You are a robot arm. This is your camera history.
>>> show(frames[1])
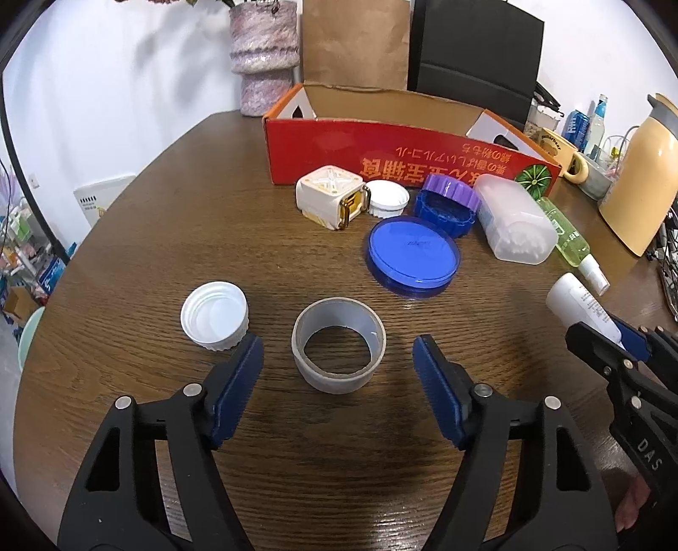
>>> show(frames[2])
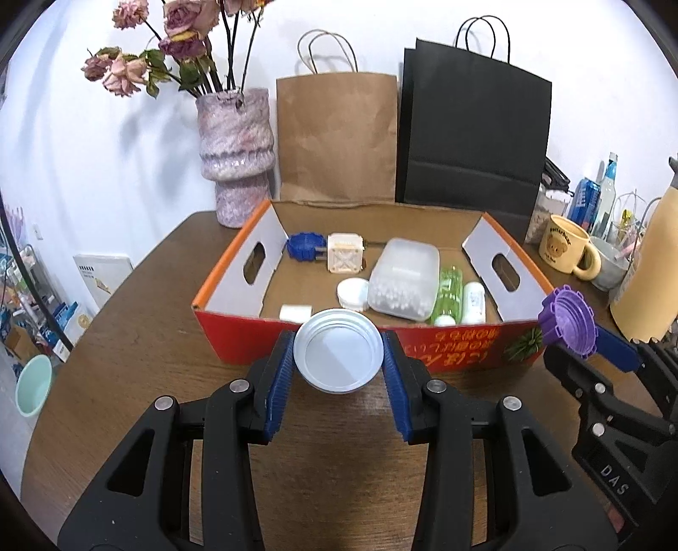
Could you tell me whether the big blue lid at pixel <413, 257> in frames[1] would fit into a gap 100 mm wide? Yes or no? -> yes
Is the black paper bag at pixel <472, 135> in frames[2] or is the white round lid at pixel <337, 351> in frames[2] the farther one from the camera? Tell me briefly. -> The black paper bag, it's more distant.
